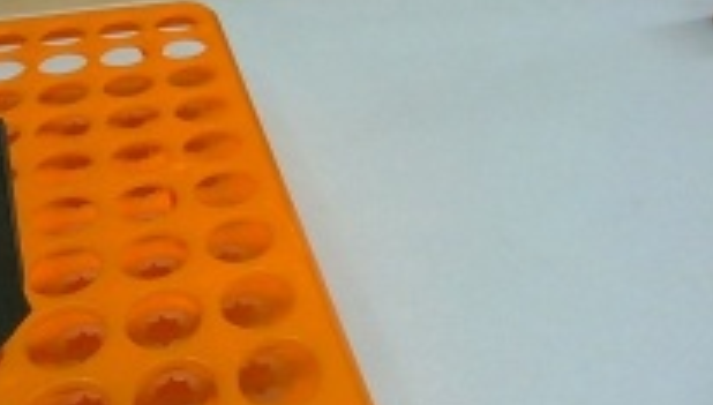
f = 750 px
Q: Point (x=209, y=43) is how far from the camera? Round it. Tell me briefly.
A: The camera is 29 cm from point (x=209, y=43).
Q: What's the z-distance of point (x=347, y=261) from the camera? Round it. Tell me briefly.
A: Maybe 27 cm.
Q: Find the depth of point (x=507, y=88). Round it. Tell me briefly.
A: Maybe 36 cm.
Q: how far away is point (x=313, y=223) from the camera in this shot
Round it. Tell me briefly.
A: Estimated at 28 cm.
